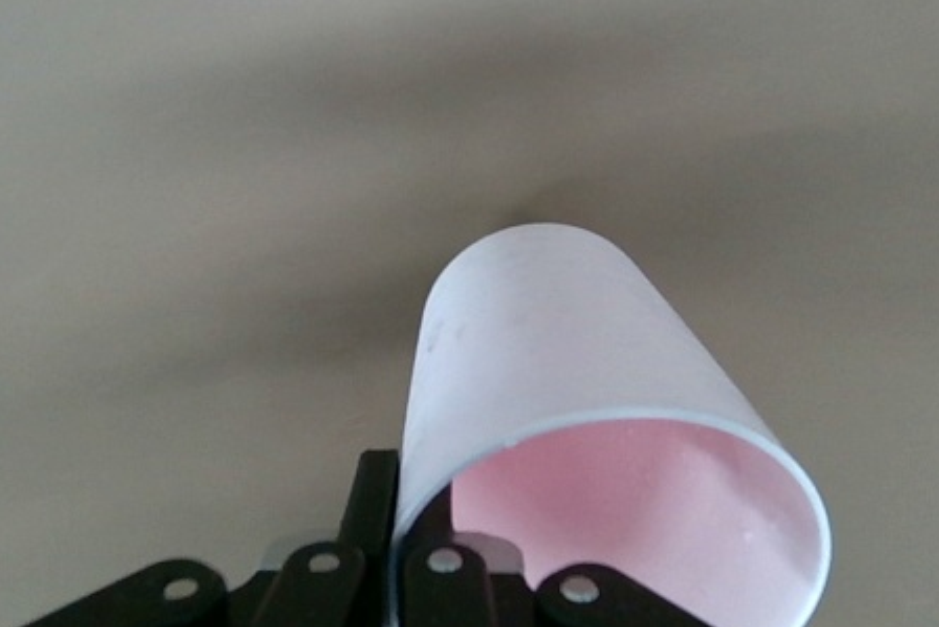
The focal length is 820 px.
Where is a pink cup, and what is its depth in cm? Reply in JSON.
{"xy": [554, 456], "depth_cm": 19.2}
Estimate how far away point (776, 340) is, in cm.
27.5
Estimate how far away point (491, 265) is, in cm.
18.6
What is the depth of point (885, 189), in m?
0.259
